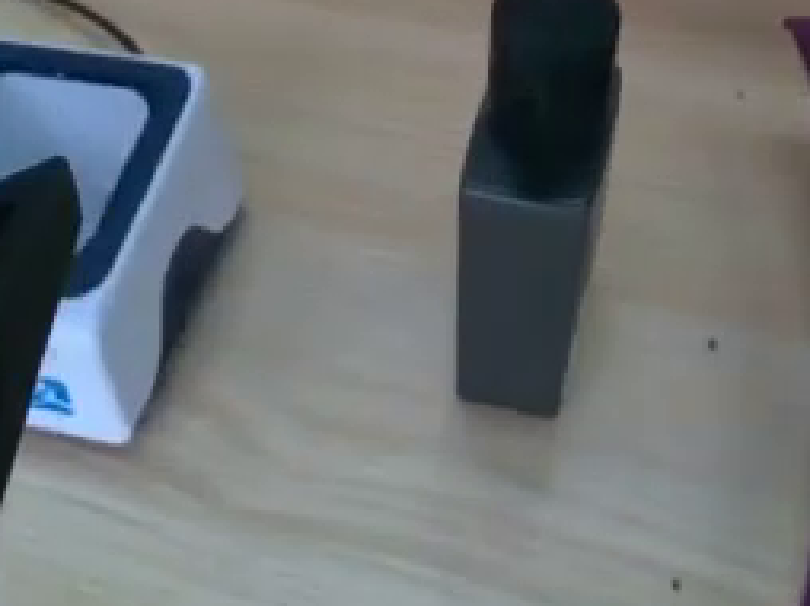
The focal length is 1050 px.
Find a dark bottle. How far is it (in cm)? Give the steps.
Pixel: (530, 189)
Endpoints: (460, 180), (602, 204)
Span in the image = √((602 - 460)² + (204 - 180)²) = 144 px
True span ≈ 3.5 cm
Distance = focal length × true span / span in the image = 1050 × 3.5 / 144 = 25.5 cm
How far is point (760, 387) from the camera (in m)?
0.336
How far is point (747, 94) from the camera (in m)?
0.430
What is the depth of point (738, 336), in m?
0.350
